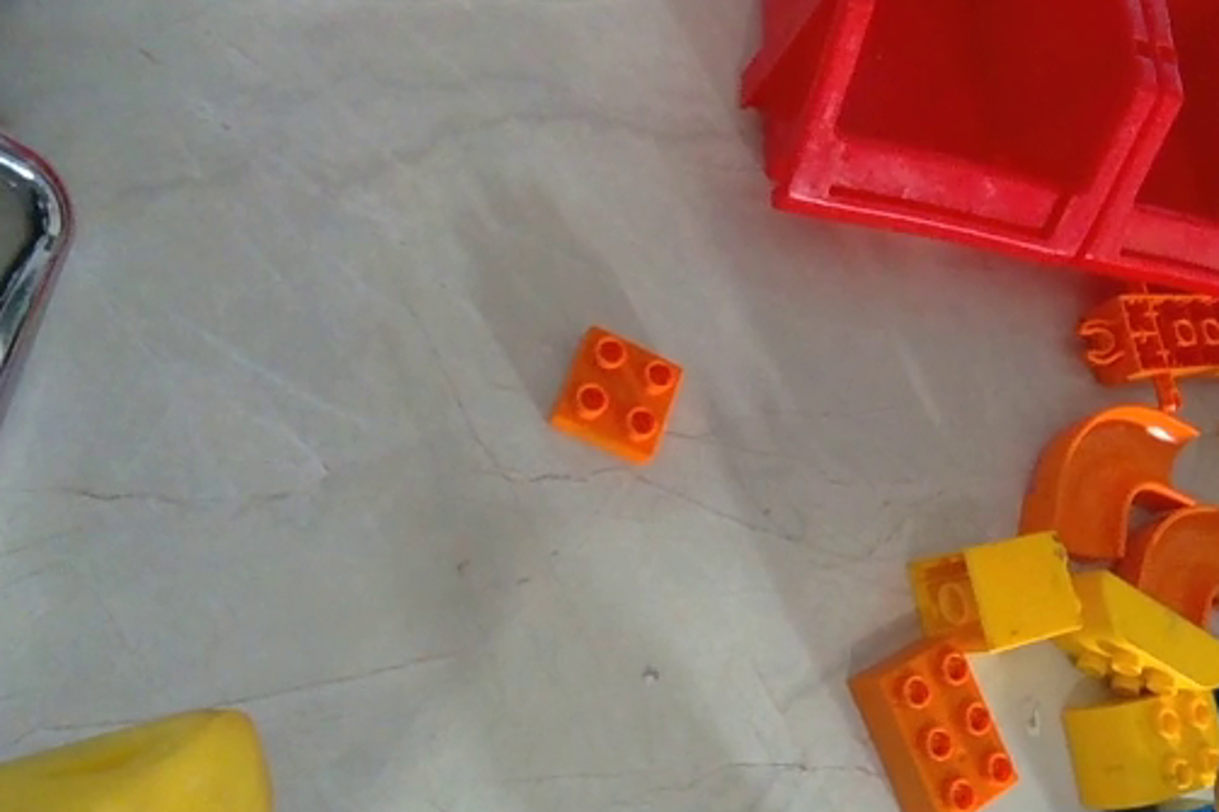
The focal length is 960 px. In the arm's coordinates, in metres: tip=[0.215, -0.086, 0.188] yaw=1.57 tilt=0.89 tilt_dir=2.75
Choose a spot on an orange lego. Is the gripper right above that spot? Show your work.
Orange lego: pixel (619, 391)
Spot straight below the gripper: (442, 754)
Gap right in the picture ≈ 0.039 m
Gap up in the picture ≈ 0.100 m
Picture right, in the arm's axes = (cos(yaw), sin(yaw)) = (cos(1.57), sin(1.57)) = (0.001, 1.000)
Picture up, in the arm's axes = (-sin(yaw), cos(yaw)) = (-1.000, 0.001)
Move = gap right × picture right + gap up × picture up = 0.039 × (0.001, 1.000) + 0.100 × (-1.000, 0.001) = (-0.100, 0.039) m
New position = tip + move = (0.215, -0.086) + (-0.100, 0.039) = (0.115, -0.047) m
Length of the move = √((-0.100)² + 0.039²) = 0.107 m
Lined up (within 0.02 m)? 0.107 ≥ 0.02, so no
